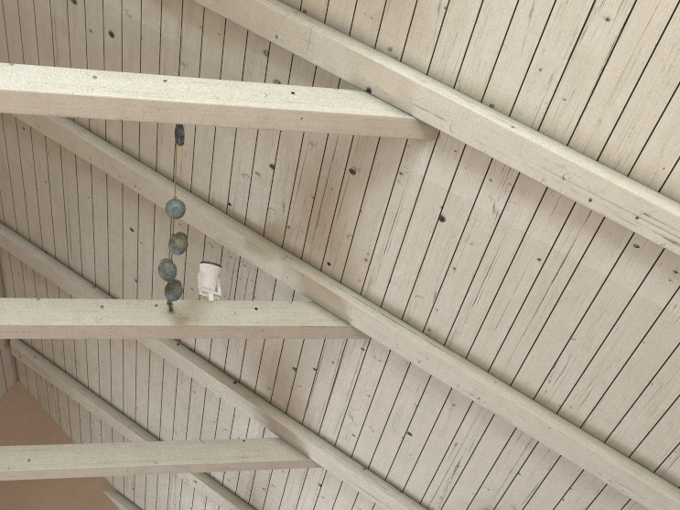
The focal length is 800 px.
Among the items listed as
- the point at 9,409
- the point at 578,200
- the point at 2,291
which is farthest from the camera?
the point at 9,409

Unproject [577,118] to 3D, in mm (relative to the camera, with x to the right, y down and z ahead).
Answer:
(428, -241, 1507)

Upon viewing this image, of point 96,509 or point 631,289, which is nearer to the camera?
point 631,289

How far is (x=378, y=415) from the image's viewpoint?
2203 mm

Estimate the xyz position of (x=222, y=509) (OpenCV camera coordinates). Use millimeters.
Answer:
(-449, 970, 2978)

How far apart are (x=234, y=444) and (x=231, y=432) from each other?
0.28 meters

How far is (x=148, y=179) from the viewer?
7.22 ft

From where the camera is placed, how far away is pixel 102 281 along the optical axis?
2655 mm

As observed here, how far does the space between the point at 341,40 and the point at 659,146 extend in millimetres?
640

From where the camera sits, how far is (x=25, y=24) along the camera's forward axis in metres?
2.24

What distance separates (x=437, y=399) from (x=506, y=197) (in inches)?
24.6

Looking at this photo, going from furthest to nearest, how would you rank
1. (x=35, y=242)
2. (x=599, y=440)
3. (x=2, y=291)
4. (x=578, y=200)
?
(x=2, y=291), (x=35, y=242), (x=599, y=440), (x=578, y=200)

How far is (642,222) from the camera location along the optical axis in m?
1.48

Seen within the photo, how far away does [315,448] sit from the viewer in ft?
7.80

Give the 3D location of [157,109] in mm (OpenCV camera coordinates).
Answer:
(-337, -266, 1530)

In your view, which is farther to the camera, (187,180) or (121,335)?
(187,180)

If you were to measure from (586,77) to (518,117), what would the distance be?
148 mm

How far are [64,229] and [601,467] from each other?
1797mm

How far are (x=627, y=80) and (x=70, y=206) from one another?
5.71 feet

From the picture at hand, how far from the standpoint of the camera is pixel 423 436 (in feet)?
7.03

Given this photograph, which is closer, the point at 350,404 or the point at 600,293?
the point at 600,293

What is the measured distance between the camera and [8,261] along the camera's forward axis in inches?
116

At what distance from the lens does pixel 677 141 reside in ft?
4.68
